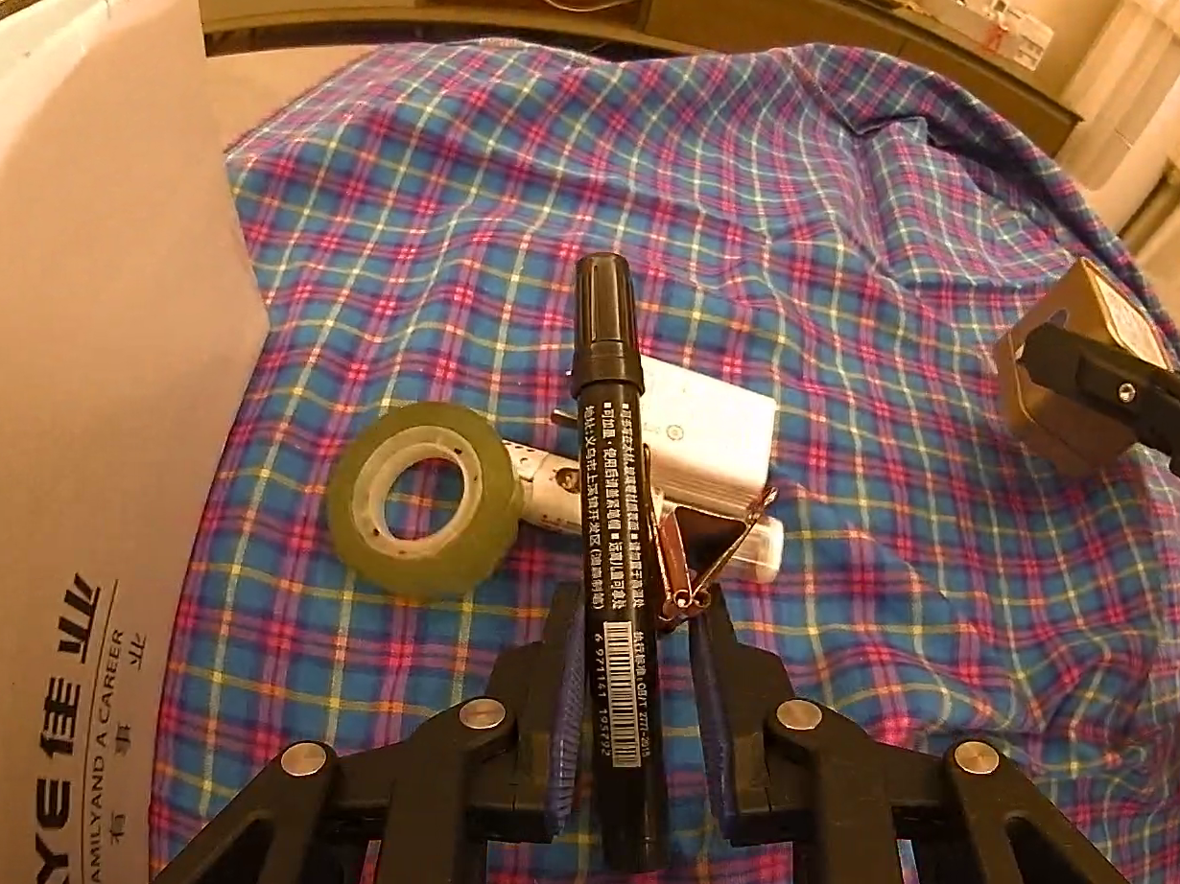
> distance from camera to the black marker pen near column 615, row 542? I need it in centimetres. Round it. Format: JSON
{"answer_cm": 12}
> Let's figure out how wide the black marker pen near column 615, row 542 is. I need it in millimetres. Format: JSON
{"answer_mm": 15}
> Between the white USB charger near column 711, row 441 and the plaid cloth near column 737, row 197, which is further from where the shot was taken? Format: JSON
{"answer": "plaid cloth"}
